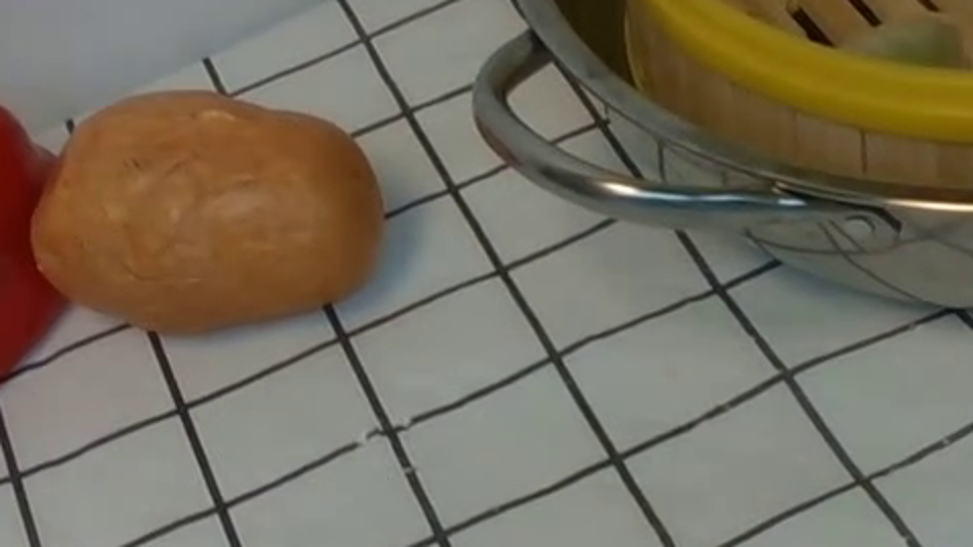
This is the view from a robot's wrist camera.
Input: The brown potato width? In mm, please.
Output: 61
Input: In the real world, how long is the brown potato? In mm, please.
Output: 89
